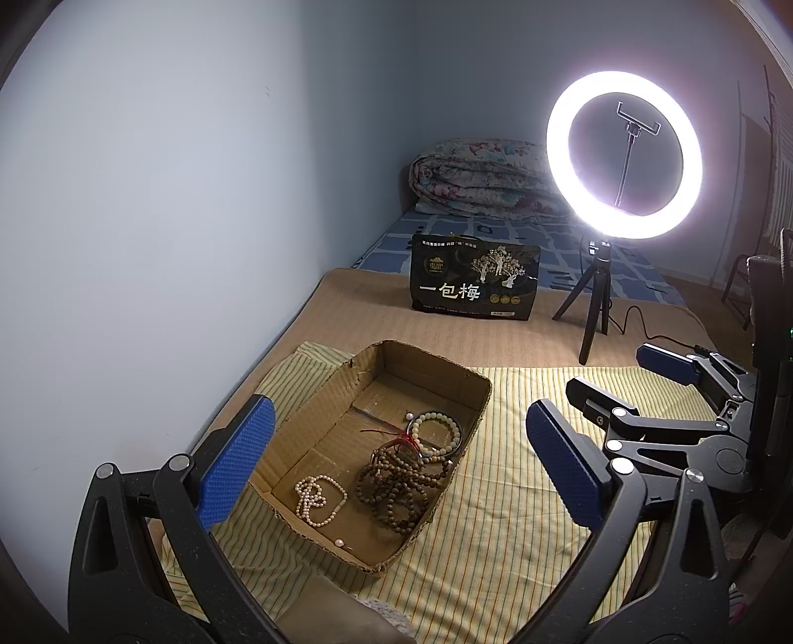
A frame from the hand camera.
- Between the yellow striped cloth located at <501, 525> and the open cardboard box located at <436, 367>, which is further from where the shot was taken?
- the open cardboard box
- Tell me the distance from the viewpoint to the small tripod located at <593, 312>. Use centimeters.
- 43.0 centimeters
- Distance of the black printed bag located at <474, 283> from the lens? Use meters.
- 0.537 meters
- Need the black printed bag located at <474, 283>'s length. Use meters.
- 0.235 meters
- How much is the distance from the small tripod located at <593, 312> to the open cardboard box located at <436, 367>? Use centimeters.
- 28.6 centimeters
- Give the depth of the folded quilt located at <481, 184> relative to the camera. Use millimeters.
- 1085 millimeters
